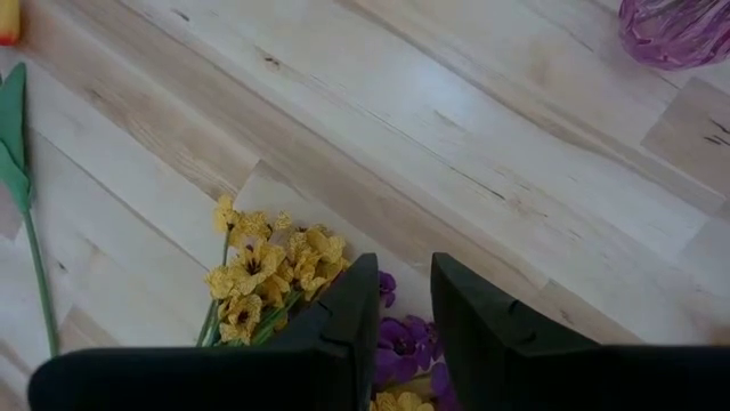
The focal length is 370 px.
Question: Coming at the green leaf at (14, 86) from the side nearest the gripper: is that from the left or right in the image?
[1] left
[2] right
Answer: 2

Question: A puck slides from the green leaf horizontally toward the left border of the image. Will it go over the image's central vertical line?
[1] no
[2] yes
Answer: 1

